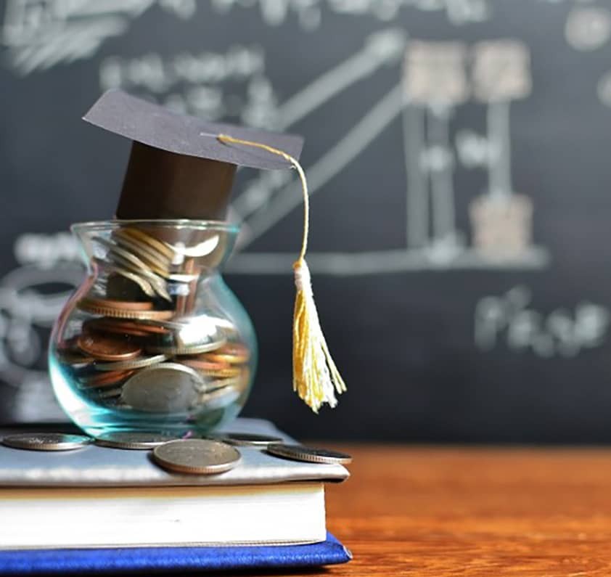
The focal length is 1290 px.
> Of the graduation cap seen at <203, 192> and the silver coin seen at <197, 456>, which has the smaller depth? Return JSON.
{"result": "silver coin"}
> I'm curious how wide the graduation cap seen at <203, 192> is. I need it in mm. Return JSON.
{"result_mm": 57}
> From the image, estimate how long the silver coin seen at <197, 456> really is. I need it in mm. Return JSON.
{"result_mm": 23}
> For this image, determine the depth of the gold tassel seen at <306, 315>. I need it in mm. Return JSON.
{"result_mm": 365}
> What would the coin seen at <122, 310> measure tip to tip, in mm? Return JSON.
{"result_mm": 28}
